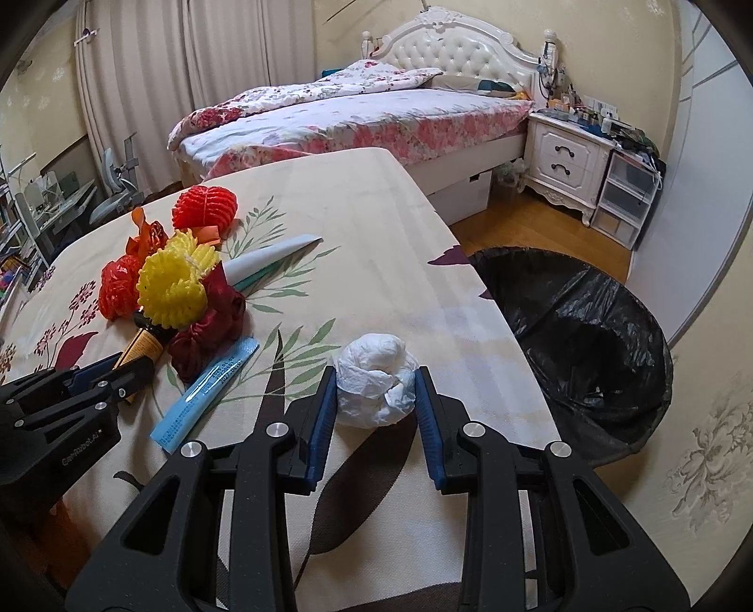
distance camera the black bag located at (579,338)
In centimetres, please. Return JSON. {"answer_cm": 29.5}
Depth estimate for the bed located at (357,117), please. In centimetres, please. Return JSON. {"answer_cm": 73.8}
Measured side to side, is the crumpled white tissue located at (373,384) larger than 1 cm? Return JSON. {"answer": true}
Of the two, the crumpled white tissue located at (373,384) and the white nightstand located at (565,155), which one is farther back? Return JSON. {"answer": "white nightstand"}
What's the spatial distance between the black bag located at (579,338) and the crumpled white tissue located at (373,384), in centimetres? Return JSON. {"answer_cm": 31.2}
